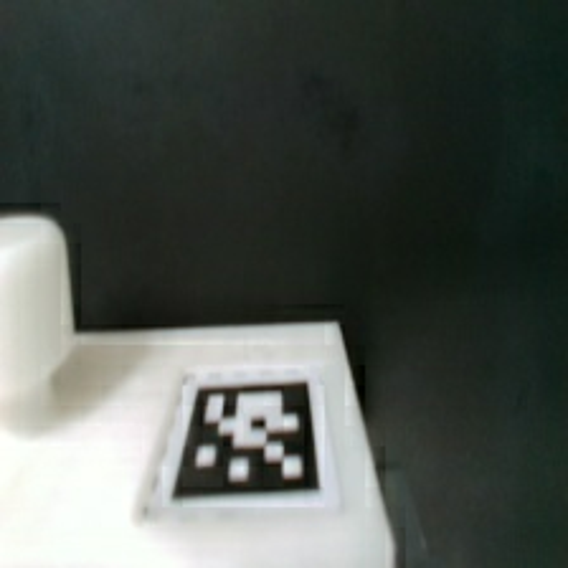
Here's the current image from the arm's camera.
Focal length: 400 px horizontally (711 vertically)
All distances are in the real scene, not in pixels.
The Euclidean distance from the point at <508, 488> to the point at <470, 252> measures 3.5 cm.
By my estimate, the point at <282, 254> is 8.6 cm from the camera.
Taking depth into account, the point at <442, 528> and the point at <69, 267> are 9.2 cm apart.
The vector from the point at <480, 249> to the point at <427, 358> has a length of 1.8 cm.
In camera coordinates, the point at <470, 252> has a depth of 8.7 cm.
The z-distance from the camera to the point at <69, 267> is 8.7 cm.
